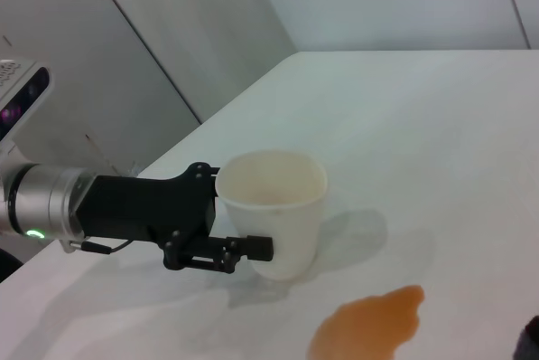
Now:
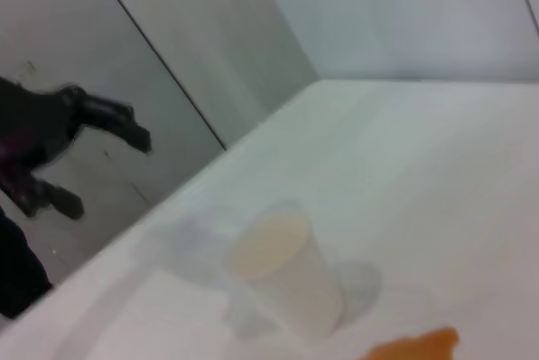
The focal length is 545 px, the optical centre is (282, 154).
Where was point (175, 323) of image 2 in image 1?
[144, 288]
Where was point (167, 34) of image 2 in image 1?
[144, 7]
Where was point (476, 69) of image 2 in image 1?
[451, 39]
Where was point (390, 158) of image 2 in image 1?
[364, 127]
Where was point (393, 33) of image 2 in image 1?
[370, 3]
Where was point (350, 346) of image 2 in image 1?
[317, 305]
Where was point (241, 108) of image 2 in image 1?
[219, 83]
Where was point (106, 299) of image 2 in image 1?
[74, 267]
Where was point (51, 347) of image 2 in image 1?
[18, 314]
